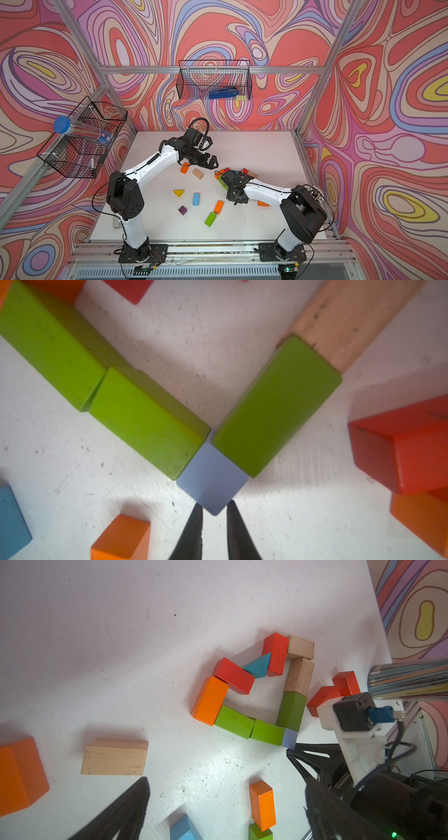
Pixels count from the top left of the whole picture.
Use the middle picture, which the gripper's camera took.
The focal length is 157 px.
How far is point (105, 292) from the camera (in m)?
0.098
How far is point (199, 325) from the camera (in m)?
0.098
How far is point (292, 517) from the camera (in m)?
0.119
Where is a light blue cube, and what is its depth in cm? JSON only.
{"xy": [212, 476], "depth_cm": 8.5}
